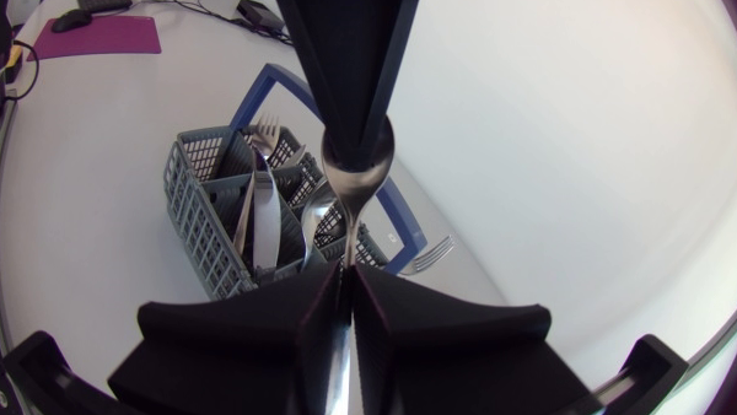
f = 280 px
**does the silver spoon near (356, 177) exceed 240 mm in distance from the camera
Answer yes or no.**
no

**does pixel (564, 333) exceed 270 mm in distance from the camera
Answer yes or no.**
yes

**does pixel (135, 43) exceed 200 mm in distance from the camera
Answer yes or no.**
yes

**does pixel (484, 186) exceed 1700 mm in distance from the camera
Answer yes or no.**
no

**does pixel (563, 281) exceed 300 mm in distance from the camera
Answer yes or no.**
yes

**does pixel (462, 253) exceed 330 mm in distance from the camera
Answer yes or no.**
yes

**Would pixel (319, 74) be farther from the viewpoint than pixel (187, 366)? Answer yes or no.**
yes

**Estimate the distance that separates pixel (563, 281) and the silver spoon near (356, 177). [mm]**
767 mm

